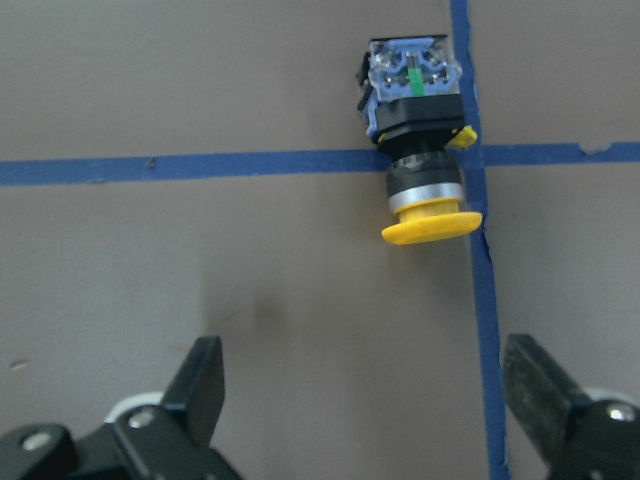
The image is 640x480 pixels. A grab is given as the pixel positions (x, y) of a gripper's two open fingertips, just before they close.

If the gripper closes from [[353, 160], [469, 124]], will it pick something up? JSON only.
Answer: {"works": true}

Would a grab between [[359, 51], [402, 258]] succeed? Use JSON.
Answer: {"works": true}

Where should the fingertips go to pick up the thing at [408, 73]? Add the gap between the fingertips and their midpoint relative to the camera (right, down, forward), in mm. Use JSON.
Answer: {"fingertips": [[340, 156], [483, 141]], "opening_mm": 64, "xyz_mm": [37, -38, 199]}

